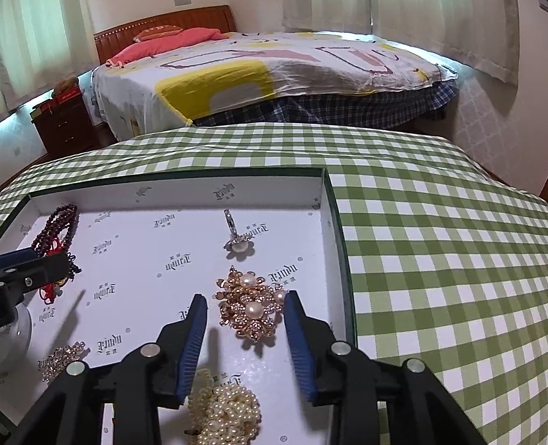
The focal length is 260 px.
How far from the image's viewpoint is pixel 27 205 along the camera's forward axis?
0.652ft

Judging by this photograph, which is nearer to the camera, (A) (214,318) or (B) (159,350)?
(B) (159,350)

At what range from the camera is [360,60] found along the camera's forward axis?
0.694 m

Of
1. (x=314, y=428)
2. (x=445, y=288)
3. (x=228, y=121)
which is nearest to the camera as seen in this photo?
(x=314, y=428)

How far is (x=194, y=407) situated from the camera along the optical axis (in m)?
0.094

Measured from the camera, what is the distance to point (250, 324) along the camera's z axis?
12.2cm

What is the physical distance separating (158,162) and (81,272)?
0.143 meters

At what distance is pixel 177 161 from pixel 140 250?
112 mm

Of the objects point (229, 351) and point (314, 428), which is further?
point (229, 351)

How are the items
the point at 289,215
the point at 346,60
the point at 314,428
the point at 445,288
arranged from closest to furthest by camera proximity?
the point at 314,428, the point at 445,288, the point at 289,215, the point at 346,60

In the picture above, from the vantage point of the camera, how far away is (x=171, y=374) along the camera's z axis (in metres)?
0.061

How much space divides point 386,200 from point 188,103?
1.126ft

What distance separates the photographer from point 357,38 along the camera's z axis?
126.7 cm

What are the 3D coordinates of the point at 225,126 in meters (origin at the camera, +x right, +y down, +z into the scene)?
(-0.073, -0.154, 0.383)

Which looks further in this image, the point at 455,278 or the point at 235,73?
the point at 235,73

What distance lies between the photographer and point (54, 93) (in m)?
1.254

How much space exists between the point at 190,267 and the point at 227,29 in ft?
9.342

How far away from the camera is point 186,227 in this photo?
0.626 ft

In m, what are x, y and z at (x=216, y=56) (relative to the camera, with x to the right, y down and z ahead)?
(-0.128, -0.418, 0.534)

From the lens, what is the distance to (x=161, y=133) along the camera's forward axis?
361 mm

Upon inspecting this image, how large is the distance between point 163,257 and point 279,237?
3.31 inches

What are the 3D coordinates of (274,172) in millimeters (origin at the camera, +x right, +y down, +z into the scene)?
(1, -37, 186)

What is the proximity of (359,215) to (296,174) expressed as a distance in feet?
0.199
